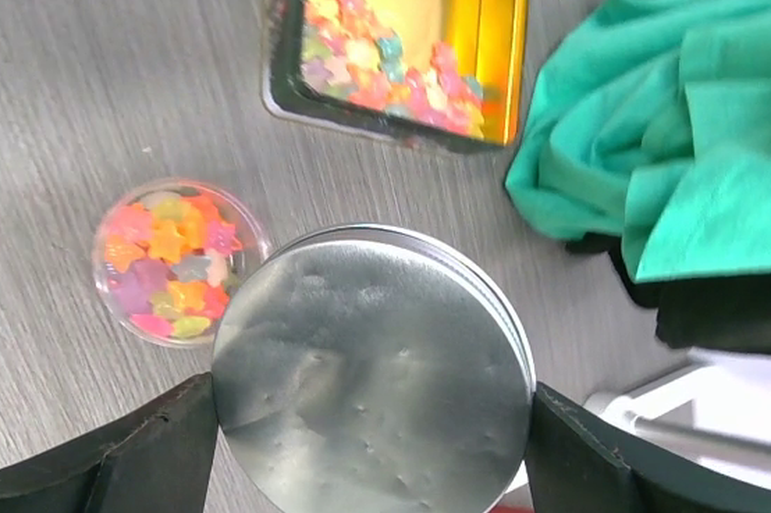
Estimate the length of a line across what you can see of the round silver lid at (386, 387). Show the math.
Actual size ≈ 7.9 cm
Edges: (213, 366), (530, 405)
Apparent size = √((530 - 213)² + (405 - 366)²) = 319 px
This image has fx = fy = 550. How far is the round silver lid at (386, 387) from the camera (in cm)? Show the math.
Depth = focal length × actual size / apparent size = 550 × 7.9 / 319 = 13.6 cm
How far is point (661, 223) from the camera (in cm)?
26.5
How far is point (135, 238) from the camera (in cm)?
26.4
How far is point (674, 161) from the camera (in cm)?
28.9
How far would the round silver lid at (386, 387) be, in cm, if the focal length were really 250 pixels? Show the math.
Depth = focal length × actual size / apparent size = 250 × 7.9 / 319 = 6.2 cm
